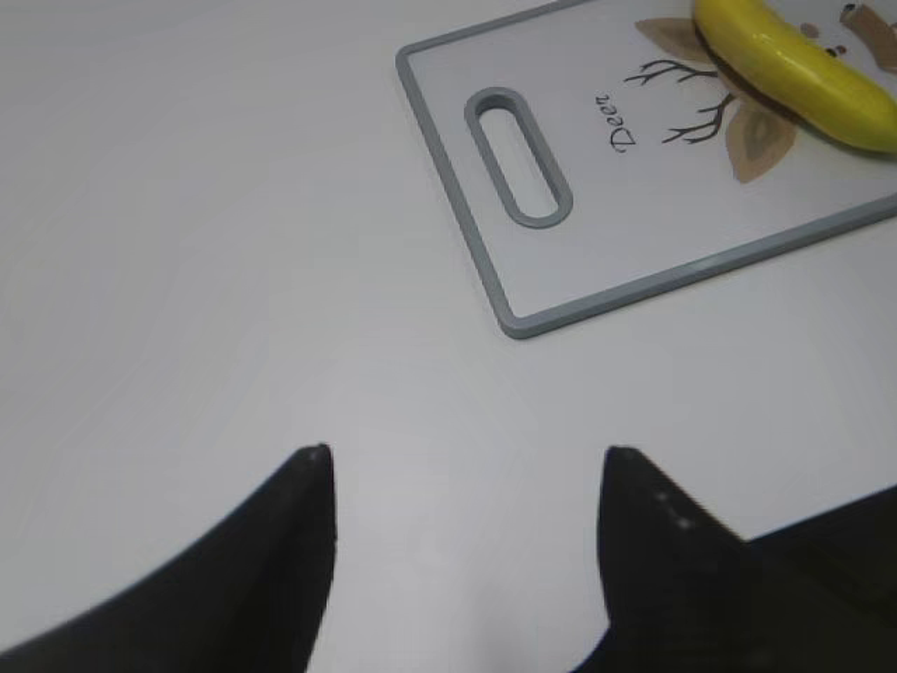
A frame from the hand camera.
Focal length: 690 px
To center the gripper on the cutting board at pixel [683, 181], go left or right? Reply in plain English.
Going by the photo, right.
How far is the cutting board beyond where the jaws currently end, along the gripper axis? In centimeters, please. Reply in plain English.
Around 29.3 centimeters to go.
In the eye-in-hand camera, how far vertically is the cutting board from the gripper's approach line? In centimeters, please. Reply in plain English.
Target offset 0.5 centimeters up.
